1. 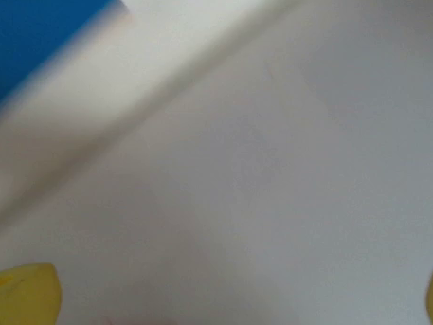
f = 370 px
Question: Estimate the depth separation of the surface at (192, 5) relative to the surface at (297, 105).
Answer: 0.090 meters

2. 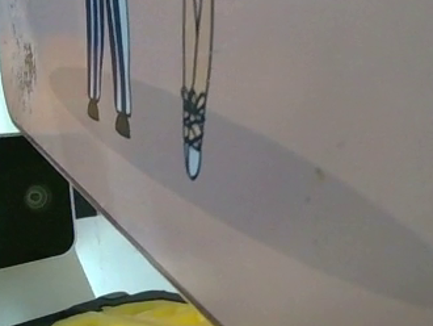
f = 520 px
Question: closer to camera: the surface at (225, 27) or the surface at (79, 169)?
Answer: the surface at (225, 27)

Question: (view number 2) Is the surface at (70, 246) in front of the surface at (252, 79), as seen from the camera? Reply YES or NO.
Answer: NO

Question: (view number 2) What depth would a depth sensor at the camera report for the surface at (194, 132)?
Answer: 0.073 meters

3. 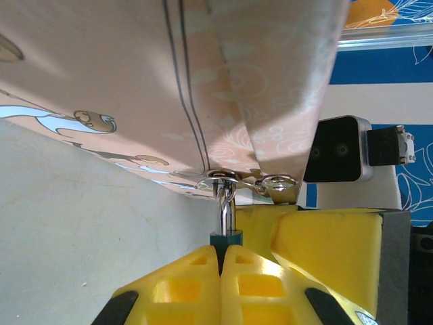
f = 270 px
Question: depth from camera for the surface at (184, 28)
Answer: 0.039 meters

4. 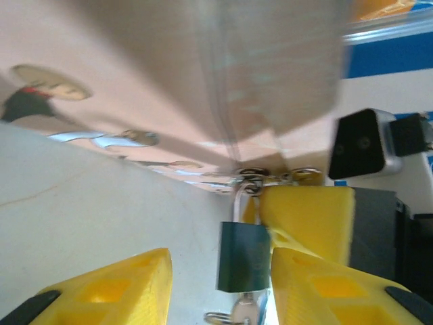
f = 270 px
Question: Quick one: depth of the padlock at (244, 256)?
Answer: 0.096 meters

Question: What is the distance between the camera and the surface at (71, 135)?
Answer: 0.087 meters

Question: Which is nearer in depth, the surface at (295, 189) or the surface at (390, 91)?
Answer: the surface at (295, 189)

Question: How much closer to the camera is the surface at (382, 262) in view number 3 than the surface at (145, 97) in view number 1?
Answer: 0.494 meters

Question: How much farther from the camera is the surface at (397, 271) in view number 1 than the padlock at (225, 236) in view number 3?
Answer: 0.184 meters

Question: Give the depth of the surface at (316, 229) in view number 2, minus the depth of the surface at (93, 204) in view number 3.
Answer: -0.058 meters

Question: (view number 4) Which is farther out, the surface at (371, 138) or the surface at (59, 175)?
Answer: the surface at (371, 138)

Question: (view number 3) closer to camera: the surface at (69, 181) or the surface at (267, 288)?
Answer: the surface at (267, 288)

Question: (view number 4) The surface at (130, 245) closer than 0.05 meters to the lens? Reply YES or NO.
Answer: NO

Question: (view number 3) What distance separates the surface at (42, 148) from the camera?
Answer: 0.088 meters

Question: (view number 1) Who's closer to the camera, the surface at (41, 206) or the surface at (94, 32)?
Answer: the surface at (94, 32)

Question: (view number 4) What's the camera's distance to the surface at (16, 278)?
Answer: 0.075 meters

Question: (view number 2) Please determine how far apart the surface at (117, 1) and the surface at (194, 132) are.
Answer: 0.030 meters

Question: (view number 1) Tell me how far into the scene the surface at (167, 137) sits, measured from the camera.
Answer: 0.509 meters

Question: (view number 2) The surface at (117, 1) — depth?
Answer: 0.088 meters

